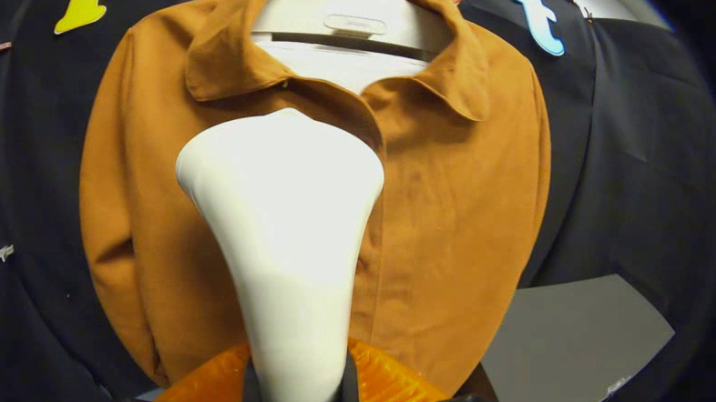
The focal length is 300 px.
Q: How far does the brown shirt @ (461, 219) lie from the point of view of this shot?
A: Depth: 9.1 in.
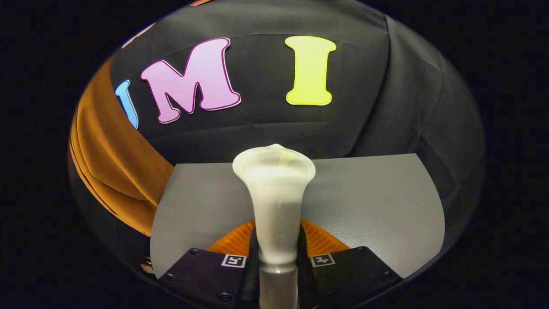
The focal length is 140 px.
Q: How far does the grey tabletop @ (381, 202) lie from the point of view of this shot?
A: Depth: 5.7 in.
